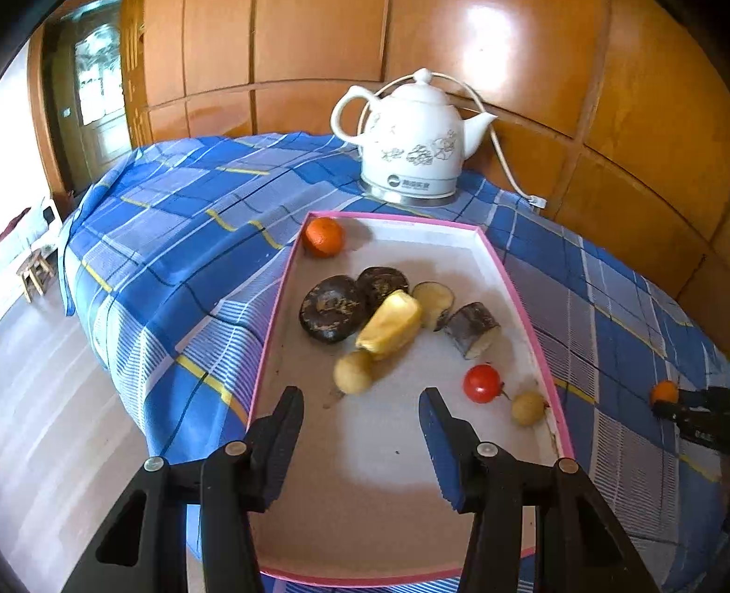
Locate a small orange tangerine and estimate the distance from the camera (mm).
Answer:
(323, 236), 256 mm

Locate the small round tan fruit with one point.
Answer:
(353, 372)

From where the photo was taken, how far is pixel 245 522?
0.142 feet

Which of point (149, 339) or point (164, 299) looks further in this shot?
point (164, 299)

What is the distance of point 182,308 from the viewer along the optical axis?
202 millimetres

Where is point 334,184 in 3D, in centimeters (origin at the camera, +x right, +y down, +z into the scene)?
(-4.5, -16.8, 40.4)

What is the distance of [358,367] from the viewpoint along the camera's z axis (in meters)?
0.167

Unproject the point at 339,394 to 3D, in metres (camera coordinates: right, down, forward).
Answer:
(-0.017, 0.062, 0.176)

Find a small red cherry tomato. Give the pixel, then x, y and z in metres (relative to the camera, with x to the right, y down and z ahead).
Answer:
[482,383], at (0.075, 0.054, 0.165)

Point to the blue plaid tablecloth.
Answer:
(176, 226)

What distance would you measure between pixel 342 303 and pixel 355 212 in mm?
134

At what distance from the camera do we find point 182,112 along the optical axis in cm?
73.1

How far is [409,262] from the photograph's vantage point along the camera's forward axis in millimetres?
280

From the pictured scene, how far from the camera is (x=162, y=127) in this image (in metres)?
0.827

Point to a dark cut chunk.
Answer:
(472,323)

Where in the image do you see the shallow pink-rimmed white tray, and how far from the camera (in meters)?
[409, 475], 0.140 meters

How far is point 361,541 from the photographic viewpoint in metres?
0.110

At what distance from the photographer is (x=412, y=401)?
175 millimetres

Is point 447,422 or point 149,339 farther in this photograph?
point 149,339

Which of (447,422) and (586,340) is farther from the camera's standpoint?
(586,340)

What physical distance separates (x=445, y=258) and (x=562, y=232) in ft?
0.968

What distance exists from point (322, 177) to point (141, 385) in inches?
14.87

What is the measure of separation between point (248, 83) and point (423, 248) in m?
0.709
